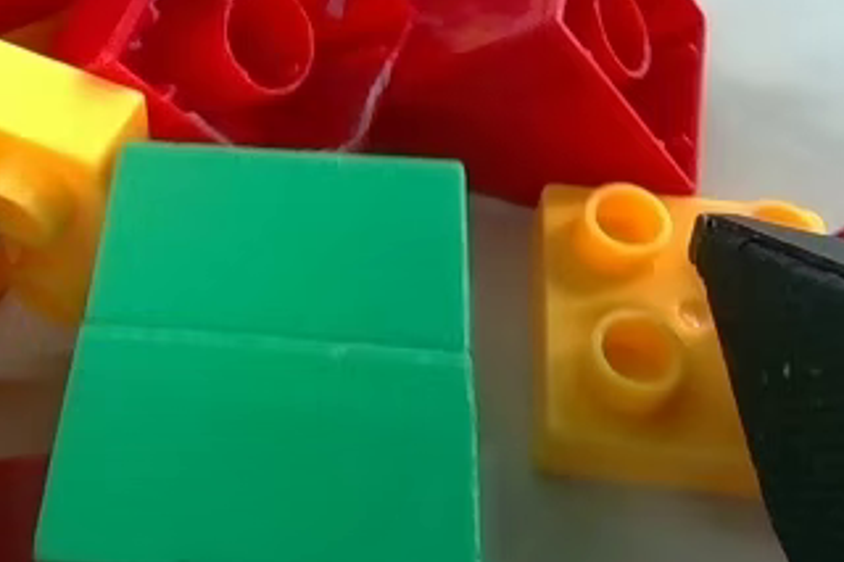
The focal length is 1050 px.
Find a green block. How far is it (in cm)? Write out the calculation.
Location: (270, 431)
Endpoints: (59, 419), (477, 447)
Size in the image = sqrt((477 - 59)**2 + (447 - 419)**2) = 419 px
Actual size ~ 3.3 cm
Depth = focal length * actual size / size in the image = 1050 * 3.3 / 419 = 8.3 cm
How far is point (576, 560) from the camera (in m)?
0.100
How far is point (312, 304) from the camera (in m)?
0.088
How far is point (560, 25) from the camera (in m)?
0.107
